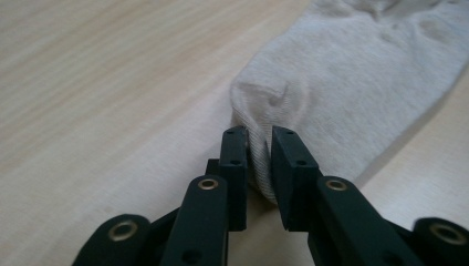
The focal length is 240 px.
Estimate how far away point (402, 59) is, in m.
0.133
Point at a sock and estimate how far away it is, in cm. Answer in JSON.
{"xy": [355, 83], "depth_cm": 12.1}
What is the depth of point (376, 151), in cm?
10.4
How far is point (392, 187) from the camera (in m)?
0.114
